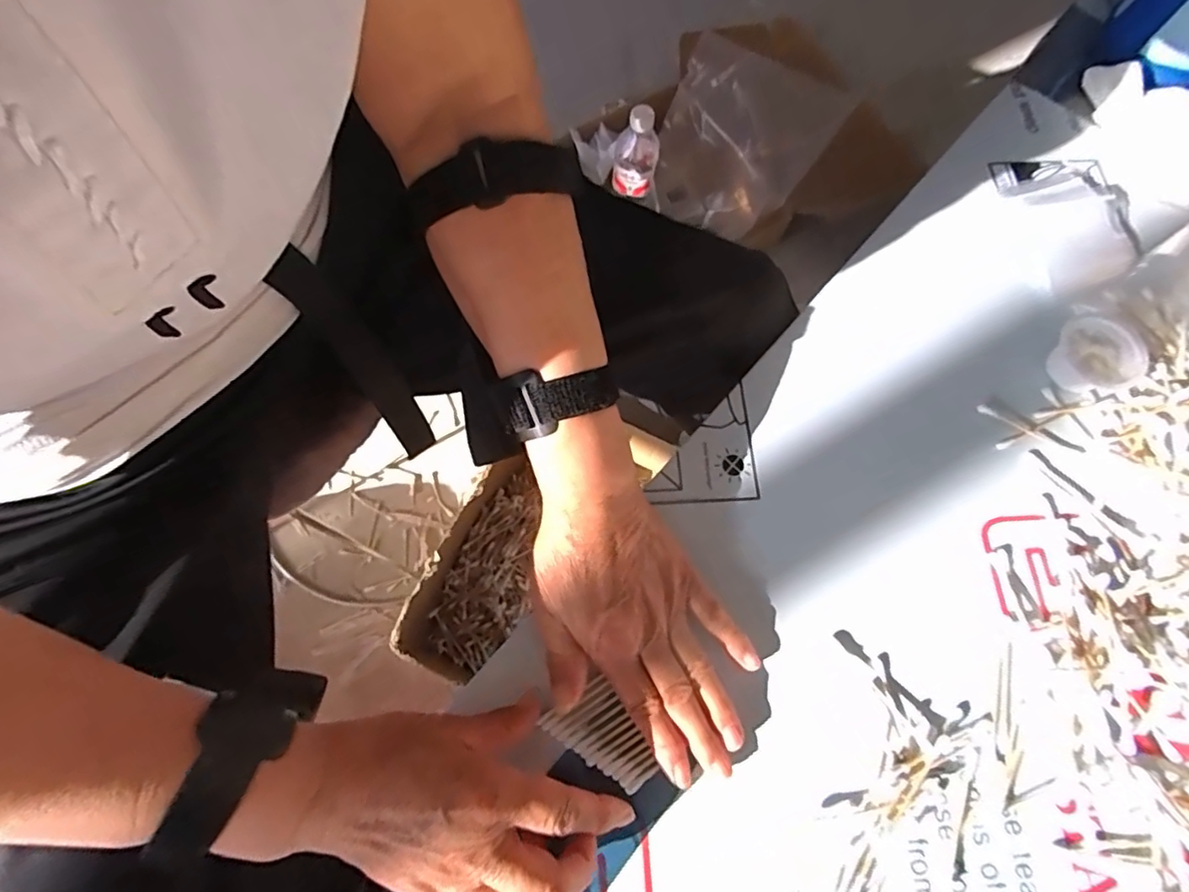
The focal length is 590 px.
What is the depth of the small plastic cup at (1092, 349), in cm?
39.3
